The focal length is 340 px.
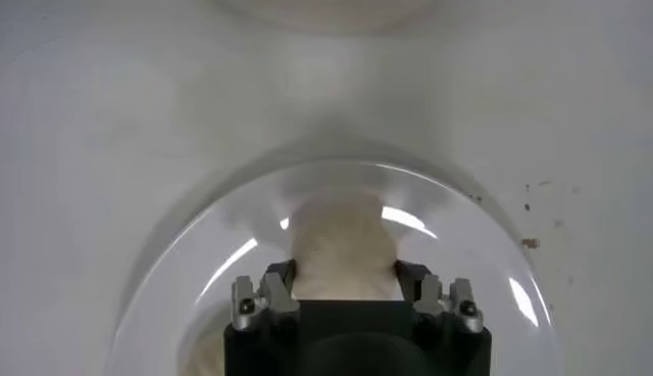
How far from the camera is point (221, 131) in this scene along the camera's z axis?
25.3 centimetres

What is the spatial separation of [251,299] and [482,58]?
265 millimetres

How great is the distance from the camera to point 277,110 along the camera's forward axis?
10.18 inches

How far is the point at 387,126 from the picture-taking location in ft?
0.882

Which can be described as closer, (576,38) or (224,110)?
(224,110)

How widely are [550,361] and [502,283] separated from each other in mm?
64

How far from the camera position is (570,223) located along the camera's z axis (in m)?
0.284

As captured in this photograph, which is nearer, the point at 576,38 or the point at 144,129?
the point at 144,129

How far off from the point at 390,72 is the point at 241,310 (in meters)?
0.214

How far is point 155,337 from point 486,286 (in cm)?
24.3

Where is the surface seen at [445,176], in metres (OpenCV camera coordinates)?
(0.094, -0.011, 0.273)

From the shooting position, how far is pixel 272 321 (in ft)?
0.460

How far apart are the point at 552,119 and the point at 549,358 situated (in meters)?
0.192

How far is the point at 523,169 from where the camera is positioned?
281 millimetres

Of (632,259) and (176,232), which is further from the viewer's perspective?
(632,259)

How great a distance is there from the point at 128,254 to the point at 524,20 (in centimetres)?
37.5

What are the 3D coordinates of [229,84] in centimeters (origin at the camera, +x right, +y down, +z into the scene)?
(-7.8, -8.0, 25.5)

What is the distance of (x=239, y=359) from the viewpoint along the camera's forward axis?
0.402 ft

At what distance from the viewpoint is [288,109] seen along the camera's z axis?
260 millimetres

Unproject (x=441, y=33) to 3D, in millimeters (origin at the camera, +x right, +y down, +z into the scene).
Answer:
(93, -131, 279)

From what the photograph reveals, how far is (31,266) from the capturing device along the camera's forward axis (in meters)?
0.232
